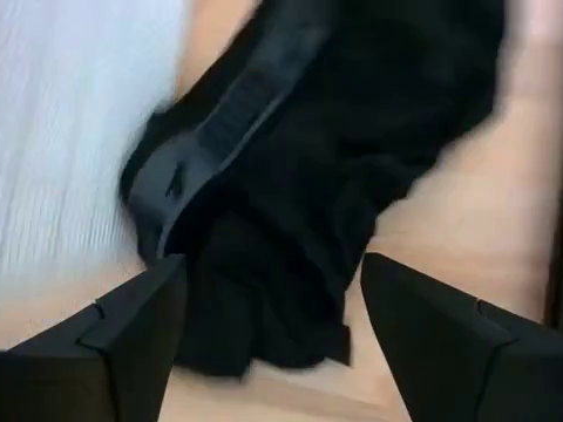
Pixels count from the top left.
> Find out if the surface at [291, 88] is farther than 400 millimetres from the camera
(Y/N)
N
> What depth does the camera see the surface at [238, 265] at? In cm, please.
Maybe 20.3 centimetres.
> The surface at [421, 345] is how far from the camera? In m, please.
The surface at [421, 345] sits about 0.082 metres away.
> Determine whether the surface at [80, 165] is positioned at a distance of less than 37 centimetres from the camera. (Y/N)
Y
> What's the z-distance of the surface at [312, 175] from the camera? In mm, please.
201 millimetres from the camera.
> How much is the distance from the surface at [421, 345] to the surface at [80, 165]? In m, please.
Best guess: 0.157 metres.
